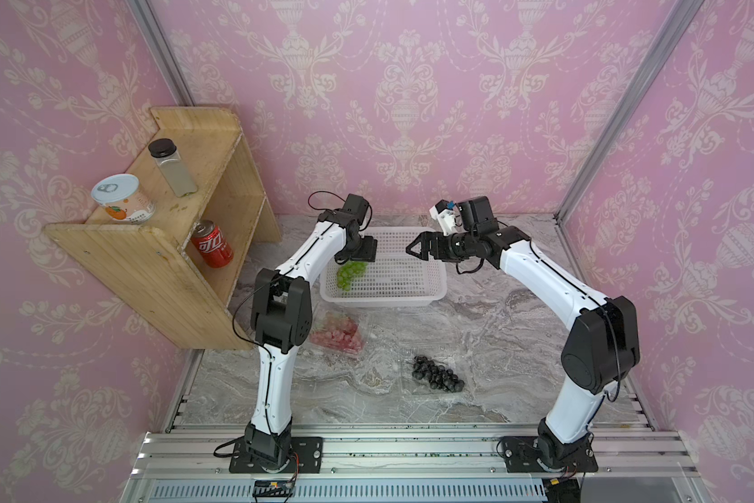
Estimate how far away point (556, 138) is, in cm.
101.5
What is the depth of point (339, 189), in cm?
117.2
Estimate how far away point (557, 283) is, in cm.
53.6
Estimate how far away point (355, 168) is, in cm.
109.9
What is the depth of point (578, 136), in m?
1.016
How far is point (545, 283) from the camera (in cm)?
54.8
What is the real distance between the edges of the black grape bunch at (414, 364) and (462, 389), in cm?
12.7
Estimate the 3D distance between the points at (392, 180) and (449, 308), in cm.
46.3
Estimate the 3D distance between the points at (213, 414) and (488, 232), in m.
0.779
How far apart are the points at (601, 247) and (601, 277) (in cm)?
9.4
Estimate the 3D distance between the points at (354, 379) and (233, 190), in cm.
63.5
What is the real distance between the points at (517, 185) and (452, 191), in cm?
22.3
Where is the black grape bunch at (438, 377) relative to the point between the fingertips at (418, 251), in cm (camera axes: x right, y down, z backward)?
4.9, 31.3, 3.0
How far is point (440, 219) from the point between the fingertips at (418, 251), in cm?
10.9
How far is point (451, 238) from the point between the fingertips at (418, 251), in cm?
12.1
